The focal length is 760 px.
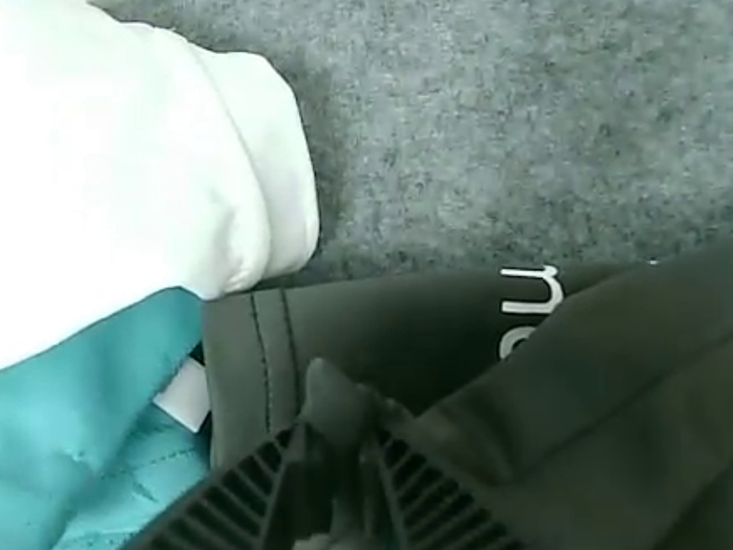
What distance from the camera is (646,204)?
190 mm

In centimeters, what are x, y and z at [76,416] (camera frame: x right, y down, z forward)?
(-5.7, 2.8, 14.9)

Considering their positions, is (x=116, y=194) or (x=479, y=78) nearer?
(x=116, y=194)

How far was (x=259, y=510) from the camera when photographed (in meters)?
0.11

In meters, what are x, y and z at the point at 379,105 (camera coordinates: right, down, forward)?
(0.003, -0.045, 0.207)

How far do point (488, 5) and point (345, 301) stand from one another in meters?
0.10

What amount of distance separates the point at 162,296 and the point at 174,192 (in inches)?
0.96

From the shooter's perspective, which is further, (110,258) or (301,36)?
(301,36)

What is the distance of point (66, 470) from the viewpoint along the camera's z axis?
14.4 cm

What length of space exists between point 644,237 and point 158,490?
0.423 ft

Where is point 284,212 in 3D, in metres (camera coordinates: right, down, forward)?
(-0.018, -0.014, 0.173)

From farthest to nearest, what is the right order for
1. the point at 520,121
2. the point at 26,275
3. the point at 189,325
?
the point at 520,121 → the point at 189,325 → the point at 26,275

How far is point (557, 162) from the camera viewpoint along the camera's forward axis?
19.6 centimetres

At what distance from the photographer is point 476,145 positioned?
0.20m

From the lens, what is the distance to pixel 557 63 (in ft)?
0.67

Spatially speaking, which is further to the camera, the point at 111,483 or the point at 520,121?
the point at 520,121

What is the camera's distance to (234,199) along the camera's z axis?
16.1 cm

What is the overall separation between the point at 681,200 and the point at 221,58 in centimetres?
11.7

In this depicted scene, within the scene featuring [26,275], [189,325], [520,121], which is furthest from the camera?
[520,121]

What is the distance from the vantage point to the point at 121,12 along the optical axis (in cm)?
22.6

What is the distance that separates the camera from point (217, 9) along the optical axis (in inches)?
8.74

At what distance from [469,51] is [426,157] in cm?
3.2

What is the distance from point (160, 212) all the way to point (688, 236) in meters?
0.12
